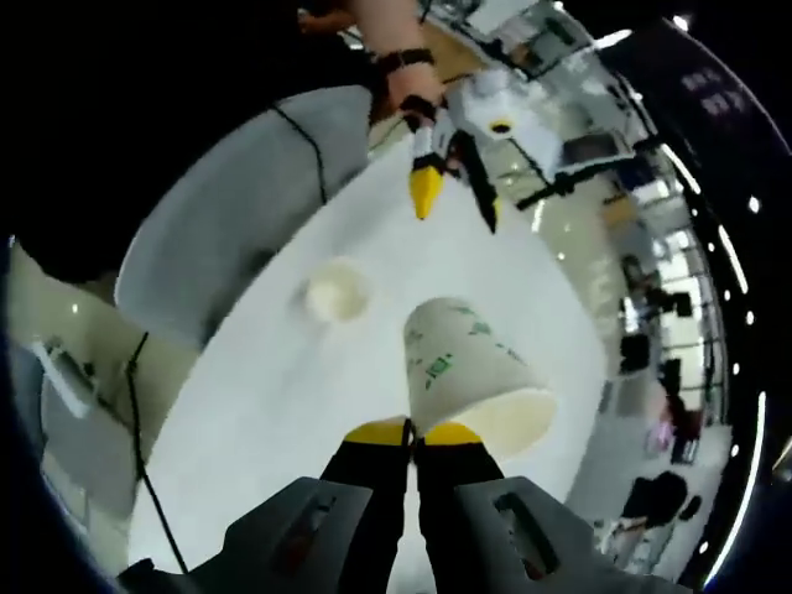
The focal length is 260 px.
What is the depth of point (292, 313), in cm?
33.6
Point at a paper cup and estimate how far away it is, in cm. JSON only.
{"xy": [337, 296], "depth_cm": 28.8}
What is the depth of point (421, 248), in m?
0.473
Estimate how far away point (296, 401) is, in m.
0.316
